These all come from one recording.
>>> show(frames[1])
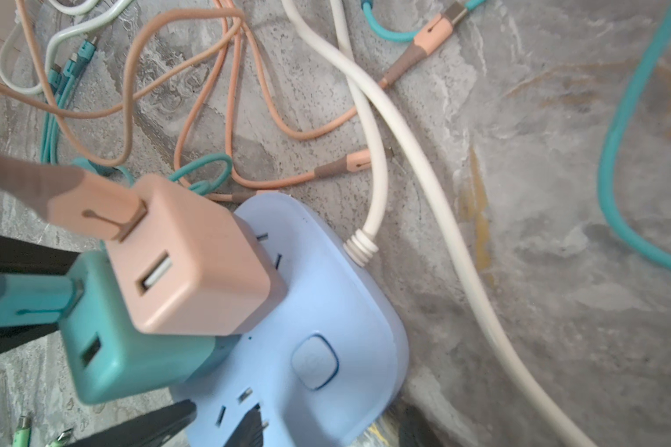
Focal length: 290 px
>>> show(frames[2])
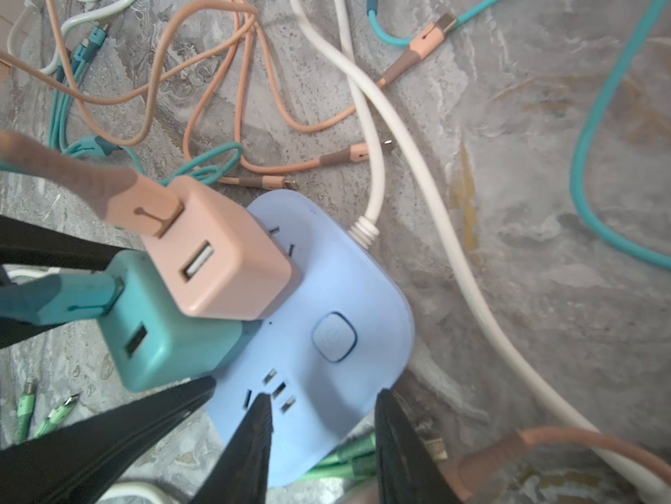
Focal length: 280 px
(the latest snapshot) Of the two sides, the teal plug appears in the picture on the left.
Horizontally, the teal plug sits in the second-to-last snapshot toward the left.
